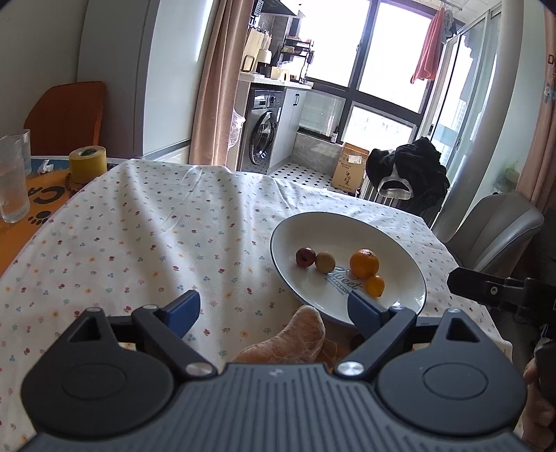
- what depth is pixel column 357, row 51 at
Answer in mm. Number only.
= 2169
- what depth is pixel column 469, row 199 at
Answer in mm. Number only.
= 1057
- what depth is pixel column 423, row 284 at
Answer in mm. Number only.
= 290
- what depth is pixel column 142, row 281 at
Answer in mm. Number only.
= 251
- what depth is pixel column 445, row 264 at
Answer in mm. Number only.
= 416
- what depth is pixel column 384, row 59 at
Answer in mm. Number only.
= 2087
